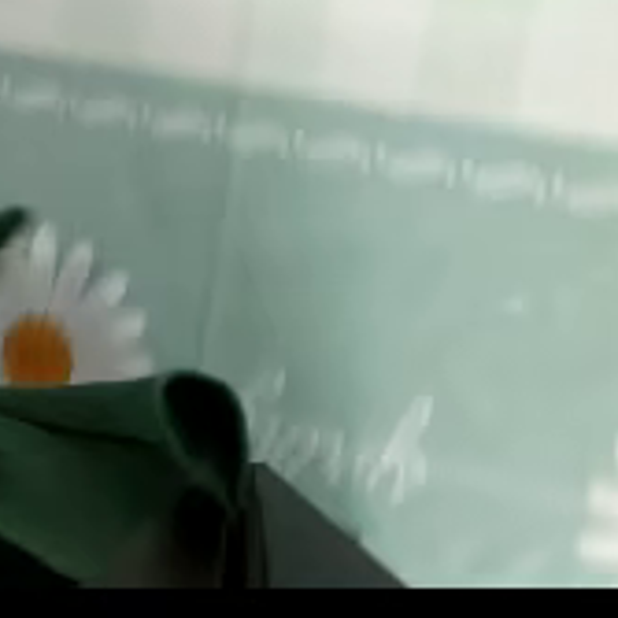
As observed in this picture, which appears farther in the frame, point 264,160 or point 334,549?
point 264,160

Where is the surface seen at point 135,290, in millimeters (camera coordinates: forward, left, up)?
(385, 80, 9)

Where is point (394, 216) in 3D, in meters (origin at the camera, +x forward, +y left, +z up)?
(0.356, -0.035, 0.038)

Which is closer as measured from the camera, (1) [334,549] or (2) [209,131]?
(1) [334,549]

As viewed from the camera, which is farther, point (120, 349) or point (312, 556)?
point (120, 349)

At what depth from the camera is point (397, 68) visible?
346 mm

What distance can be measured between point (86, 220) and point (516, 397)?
204 mm

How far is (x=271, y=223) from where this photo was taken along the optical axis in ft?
1.204

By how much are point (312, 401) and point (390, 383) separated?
0.116 ft

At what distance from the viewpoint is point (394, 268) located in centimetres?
36.0

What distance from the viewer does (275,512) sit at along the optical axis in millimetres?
164

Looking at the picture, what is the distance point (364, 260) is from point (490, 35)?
0.100 meters

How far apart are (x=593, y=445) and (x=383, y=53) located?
18.0cm

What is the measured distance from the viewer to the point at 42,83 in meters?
0.375

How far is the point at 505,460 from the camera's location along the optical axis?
0.363 meters

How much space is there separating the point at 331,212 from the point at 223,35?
0.087m

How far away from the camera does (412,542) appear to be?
1.243 feet

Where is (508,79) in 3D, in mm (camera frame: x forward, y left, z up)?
(339, -77, 89)

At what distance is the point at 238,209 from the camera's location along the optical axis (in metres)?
0.369

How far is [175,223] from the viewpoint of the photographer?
0.375 m
